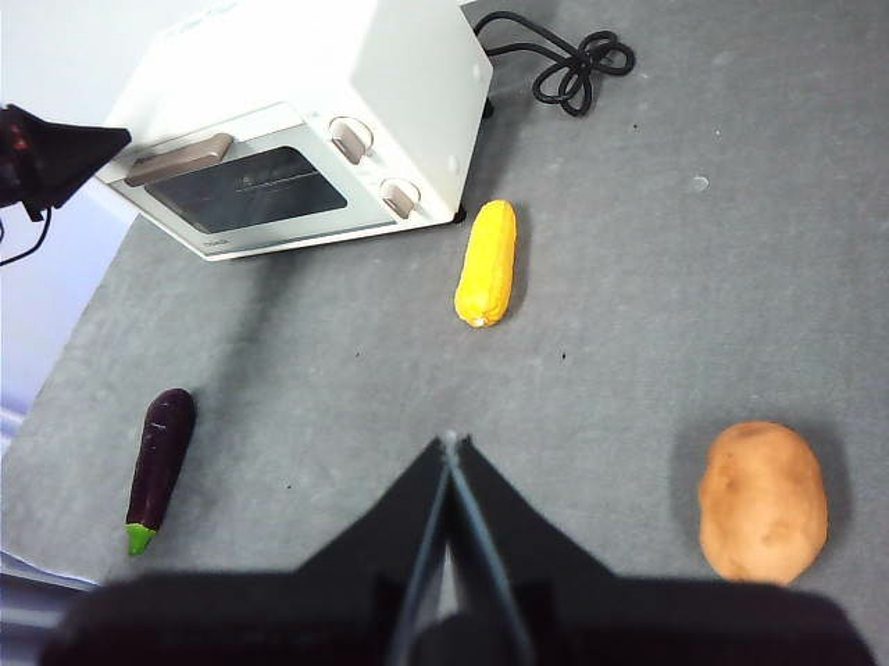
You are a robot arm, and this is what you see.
Give the depth of the dark grey table at (x=611, y=278) relative to the camera.
50.7 cm or so.
If you measured straight from the potato at (x=763, y=504) to the purple eggplant at (x=160, y=465) with a ruler, what would you get?
They're about 54.9 cm apart.
Can you tell whether the yellow corn cob at (x=486, y=262) is broader than 2.7 cm?
Yes.
Tell me how long the purple eggplant at (x=160, y=465) is, end to end.
I'd guess 16.2 cm.
what is distance of the purple eggplant at (x=160, y=465) to the camera
The purple eggplant at (x=160, y=465) sits about 63.0 cm away.
